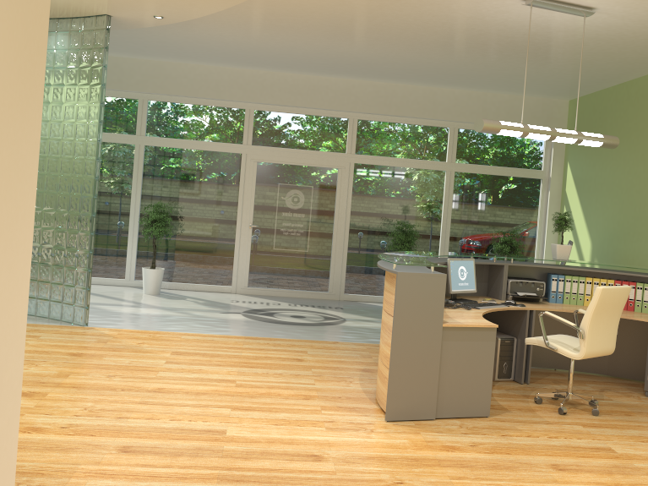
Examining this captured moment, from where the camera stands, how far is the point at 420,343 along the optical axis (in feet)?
17.8

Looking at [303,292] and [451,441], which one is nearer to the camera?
[451,441]

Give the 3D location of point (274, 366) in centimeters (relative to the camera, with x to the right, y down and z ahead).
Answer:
(-45, 113, 693)

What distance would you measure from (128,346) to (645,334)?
200 inches

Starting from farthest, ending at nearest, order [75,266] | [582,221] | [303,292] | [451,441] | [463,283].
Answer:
[303,292], [582,221], [75,266], [463,283], [451,441]

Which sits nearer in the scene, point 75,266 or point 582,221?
point 75,266

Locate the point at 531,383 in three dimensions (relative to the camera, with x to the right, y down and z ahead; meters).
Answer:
(1.94, 1.31, 6.98)

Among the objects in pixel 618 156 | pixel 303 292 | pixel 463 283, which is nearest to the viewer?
pixel 463 283

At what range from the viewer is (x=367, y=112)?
11747 mm

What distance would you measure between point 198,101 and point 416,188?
12.1 ft

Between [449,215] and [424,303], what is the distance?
22.4ft

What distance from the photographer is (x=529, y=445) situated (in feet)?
16.6

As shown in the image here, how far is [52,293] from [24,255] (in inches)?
232

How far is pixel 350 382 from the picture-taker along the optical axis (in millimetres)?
6511

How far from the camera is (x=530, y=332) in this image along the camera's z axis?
6.90m

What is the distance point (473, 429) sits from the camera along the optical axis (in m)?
5.35

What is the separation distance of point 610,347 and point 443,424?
1.67 meters

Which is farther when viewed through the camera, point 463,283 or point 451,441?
point 463,283

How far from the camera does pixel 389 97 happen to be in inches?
463

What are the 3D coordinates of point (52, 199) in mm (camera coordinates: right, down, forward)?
(-3022, -494, 8463)

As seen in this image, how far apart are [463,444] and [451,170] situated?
753cm

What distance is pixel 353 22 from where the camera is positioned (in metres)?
8.02

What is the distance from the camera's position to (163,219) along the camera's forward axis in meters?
11.1
